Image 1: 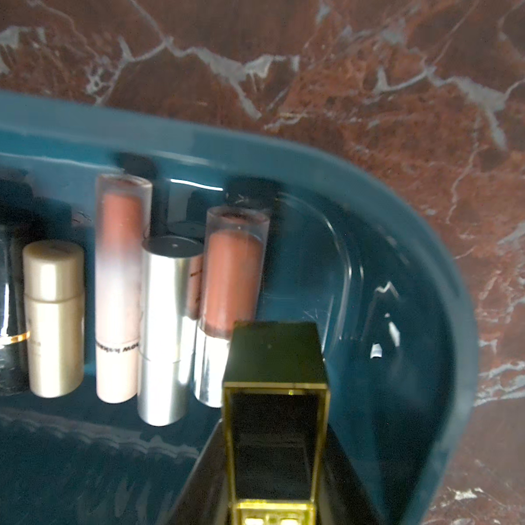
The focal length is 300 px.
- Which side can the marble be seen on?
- right
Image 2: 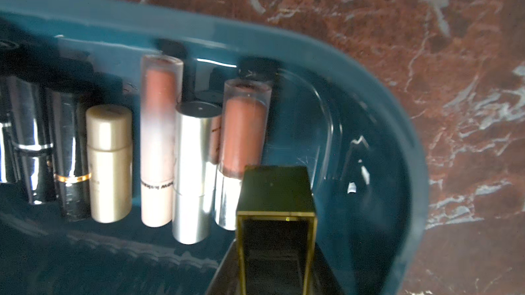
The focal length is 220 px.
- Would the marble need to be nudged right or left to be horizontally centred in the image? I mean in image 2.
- left
